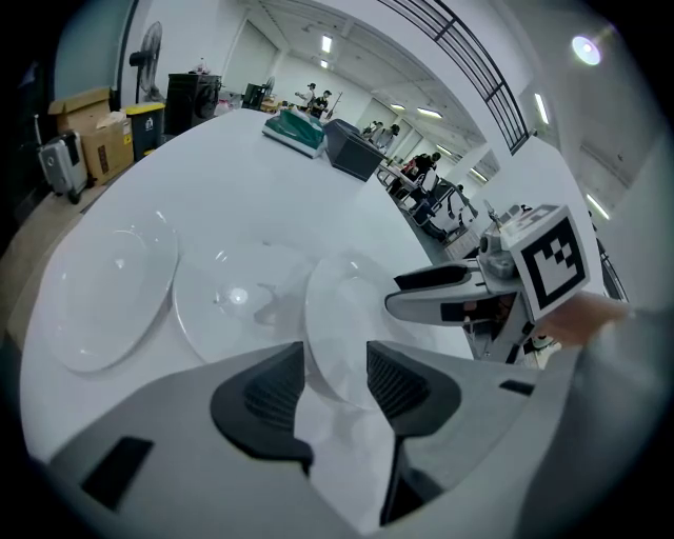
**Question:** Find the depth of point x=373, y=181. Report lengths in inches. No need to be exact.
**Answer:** 20

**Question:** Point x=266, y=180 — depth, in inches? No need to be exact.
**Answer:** 9

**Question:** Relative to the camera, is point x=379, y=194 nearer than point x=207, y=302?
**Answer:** no

